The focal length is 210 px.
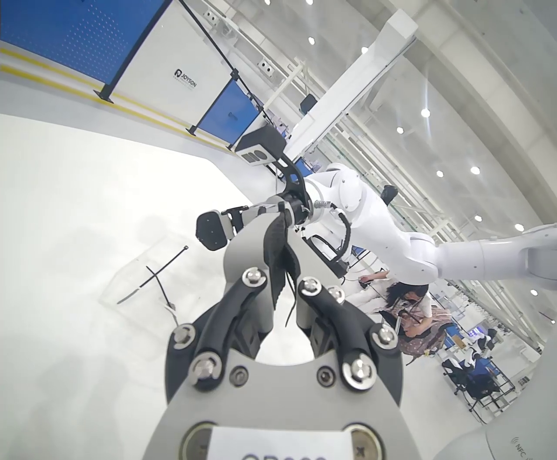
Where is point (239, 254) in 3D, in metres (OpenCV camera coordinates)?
(-0.020, 0.011, 0.096)

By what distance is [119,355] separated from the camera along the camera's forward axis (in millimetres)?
175

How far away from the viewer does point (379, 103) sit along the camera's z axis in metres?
4.679

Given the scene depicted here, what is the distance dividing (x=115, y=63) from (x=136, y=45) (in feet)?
0.835

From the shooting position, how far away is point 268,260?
4.08 inches

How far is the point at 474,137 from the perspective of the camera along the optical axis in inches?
143.99

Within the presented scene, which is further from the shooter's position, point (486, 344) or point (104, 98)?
point (486, 344)

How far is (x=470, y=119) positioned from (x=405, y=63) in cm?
158.3

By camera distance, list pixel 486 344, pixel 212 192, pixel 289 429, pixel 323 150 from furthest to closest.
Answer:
1. pixel 323 150
2. pixel 486 344
3. pixel 212 192
4. pixel 289 429

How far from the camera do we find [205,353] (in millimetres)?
61

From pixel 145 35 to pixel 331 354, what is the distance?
2.744 m

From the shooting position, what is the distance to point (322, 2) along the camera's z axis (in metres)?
3.729

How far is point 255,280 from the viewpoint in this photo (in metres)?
0.083

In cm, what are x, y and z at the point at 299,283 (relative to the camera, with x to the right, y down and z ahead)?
(0.7, 2.3, 8.8)

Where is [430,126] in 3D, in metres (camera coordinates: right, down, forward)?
(3.055, -2.157, 4.168)

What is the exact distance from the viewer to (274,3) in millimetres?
4229

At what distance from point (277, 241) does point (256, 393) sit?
2.80 inches

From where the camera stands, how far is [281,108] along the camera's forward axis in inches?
202.60

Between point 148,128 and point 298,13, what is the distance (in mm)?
4371

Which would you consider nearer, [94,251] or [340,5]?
[94,251]

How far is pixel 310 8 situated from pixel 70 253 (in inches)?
234.40

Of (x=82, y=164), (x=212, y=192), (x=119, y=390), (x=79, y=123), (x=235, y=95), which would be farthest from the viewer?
(x=235, y=95)

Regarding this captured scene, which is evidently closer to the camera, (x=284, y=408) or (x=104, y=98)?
(x=284, y=408)
